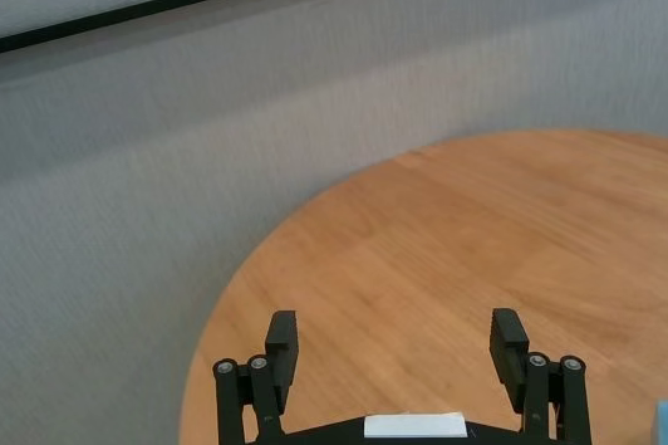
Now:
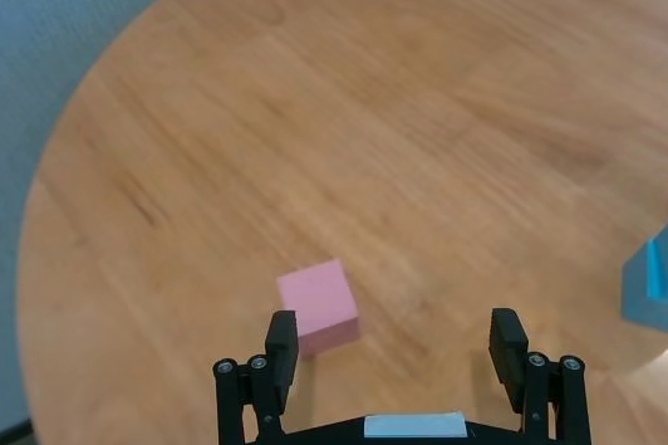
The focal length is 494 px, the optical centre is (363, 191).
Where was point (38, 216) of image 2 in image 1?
[196, 380]
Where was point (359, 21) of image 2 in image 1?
[429, 232]
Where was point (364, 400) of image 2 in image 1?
out of view
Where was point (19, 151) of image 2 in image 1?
[170, 336]
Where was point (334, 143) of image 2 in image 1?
[410, 326]
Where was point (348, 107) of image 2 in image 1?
[420, 298]
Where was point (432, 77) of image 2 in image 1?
[486, 273]
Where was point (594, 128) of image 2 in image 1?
[621, 310]
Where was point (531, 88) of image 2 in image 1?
[566, 279]
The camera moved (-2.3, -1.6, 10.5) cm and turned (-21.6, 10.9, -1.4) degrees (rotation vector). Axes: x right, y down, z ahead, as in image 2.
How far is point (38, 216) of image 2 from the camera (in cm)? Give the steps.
Match in image 1: (196, 380)
Lens distortion: small
Without the rotation = (196, 380) rotated by (21.6, -10.9, 1.4) degrees = (96, 187)
Parallax in x = 96 - 38 = 58 px
Pixels from centre = 96 - 363 = -267 px
Depth = (focal length × move right - pixels from centre × move ahead) / parallax = (494 × (-2.3) - (-267) × 10.5) / 58 = (-1136.2 - (-2803.5)) / 58 = 1667.3 / 58 = 28.7 cm
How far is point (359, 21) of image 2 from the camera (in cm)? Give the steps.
Match in image 1: (429, 232)
Lens distortion: small
Without the rotation = (429, 232) rotated by (21.6, -10.9, 1.4) degrees = (336, 42)
Parallax in x = 336 - 359 = -23 px
Pixels from centre = 336 - 363 = -27 px
Depth = (focal length × move right - pixels from centre × move ahead) / parallax = (494 × (-2.3) - (-27) × 10.5) / (-23) = (-1136.2 - (-283.5)) / (-23) = -852.7 / (-23) = 37.1 cm
